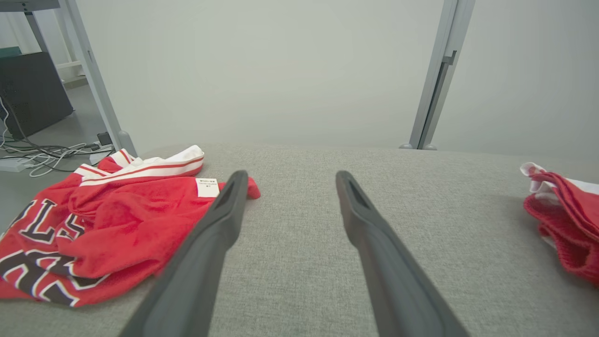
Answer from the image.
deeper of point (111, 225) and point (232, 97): point (232, 97)
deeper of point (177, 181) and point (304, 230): point (177, 181)
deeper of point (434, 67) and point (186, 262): point (434, 67)
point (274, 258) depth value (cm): 21
